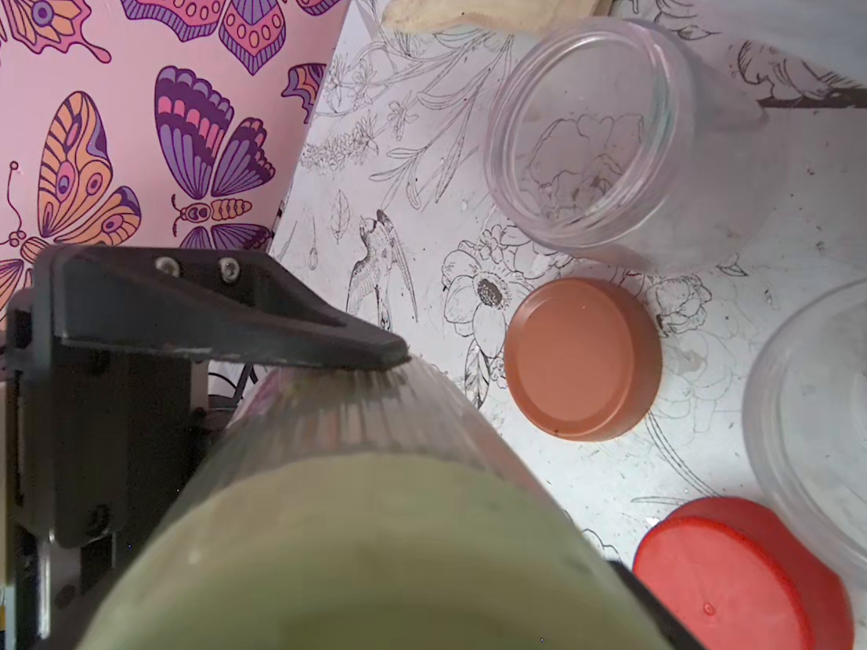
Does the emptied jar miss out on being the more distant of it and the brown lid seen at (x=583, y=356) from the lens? Yes
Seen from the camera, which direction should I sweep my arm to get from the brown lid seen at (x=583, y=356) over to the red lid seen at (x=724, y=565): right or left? Right
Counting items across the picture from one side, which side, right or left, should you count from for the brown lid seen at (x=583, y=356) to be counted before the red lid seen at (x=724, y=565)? Left
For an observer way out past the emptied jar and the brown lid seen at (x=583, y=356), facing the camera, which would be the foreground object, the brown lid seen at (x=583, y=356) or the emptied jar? The brown lid
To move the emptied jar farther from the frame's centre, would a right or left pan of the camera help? Left
